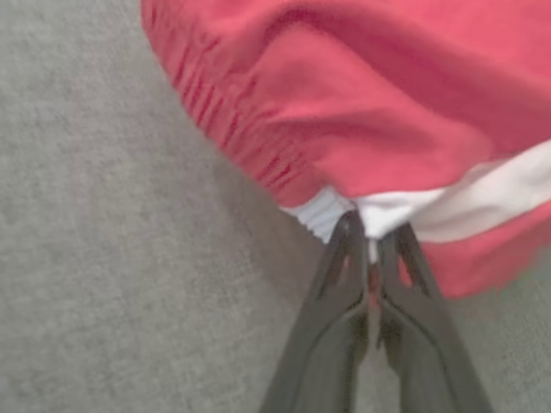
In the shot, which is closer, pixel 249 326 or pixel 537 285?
pixel 249 326

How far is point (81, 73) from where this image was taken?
6.25 inches

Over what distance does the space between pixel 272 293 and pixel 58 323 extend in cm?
5.2

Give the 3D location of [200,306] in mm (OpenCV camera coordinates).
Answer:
(-19, 26, 134)

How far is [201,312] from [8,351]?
0.04 meters

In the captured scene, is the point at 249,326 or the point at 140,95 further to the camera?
the point at 140,95

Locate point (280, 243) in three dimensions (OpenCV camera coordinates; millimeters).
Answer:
(2, 11, 149)

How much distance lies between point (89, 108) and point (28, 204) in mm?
35

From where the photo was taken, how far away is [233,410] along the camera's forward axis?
125 millimetres

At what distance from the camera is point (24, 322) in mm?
121

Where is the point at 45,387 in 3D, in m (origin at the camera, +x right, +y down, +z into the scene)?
(-0.049, 0.039, 0.116)

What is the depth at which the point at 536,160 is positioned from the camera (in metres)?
0.11

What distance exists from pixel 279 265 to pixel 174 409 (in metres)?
0.05

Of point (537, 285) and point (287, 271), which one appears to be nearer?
point (287, 271)

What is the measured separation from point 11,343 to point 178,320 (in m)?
0.04

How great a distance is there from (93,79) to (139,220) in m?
0.05

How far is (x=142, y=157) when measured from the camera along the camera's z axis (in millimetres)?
150

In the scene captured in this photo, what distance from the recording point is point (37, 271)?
0.13 metres

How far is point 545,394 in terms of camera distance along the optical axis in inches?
6.22

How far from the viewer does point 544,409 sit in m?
0.15

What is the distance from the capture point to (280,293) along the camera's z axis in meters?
0.14
